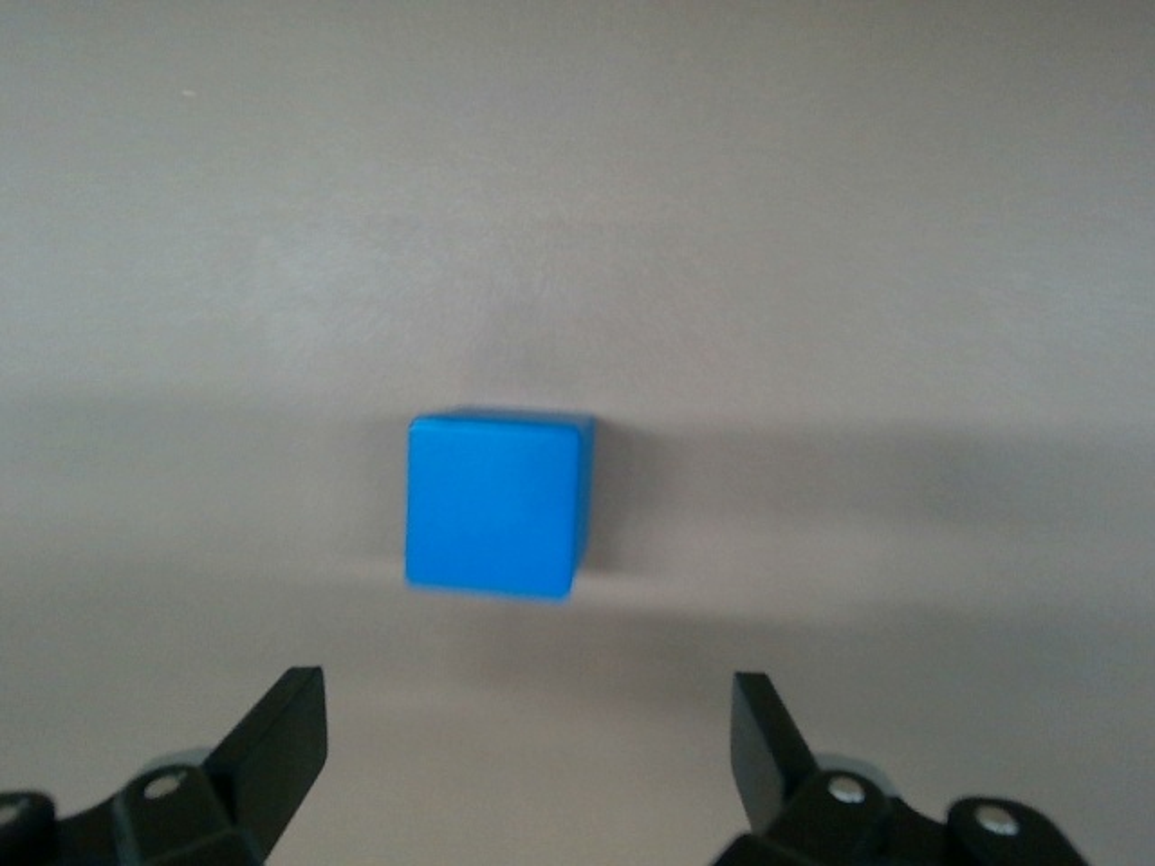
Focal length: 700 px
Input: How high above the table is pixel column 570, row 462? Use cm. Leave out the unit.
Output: 4.7
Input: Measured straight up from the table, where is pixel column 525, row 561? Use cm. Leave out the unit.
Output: 4.9
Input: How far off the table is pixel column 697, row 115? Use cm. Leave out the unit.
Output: 0.0
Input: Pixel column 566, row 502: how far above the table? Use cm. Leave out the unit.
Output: 4.8
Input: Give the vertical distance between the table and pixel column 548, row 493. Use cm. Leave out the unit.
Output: 4.8
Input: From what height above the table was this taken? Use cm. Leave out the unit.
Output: 23.8
